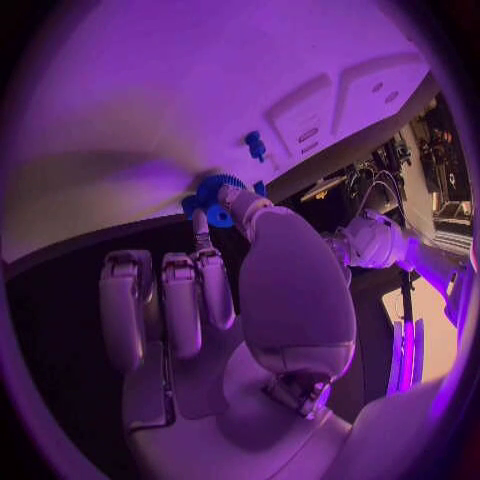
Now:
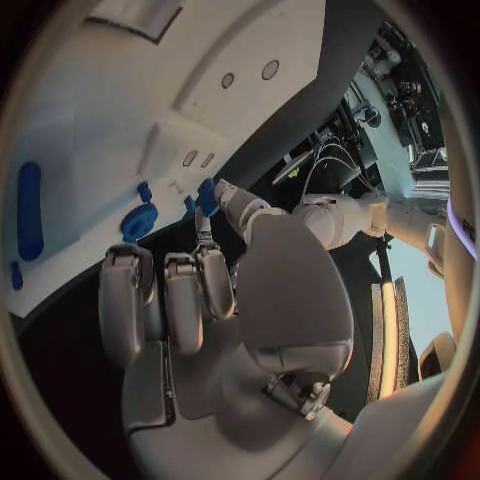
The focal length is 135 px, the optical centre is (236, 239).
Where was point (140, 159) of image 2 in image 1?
[282, 97]
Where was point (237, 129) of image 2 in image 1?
[339, 130]
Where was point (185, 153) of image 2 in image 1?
[308, 126]
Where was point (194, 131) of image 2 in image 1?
[328, 109]
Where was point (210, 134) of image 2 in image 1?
[329, 122]
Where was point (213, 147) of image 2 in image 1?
[319, 137]
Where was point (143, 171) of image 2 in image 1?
[277, 114]
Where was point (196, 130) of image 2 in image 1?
[329, 110]
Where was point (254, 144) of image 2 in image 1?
[329, 152]
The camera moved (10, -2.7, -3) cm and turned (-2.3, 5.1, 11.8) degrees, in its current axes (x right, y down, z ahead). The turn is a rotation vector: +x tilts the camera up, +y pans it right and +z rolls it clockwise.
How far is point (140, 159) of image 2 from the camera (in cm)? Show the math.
Match in image 1: (282, 97)
Lens distortion: too large to triangulate
Depth ~ 10.1 cm
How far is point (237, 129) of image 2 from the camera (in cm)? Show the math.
Match in image 1: (339, 130)
Lens distortion: too large to triangulate
Depth ~ 16.6 cm
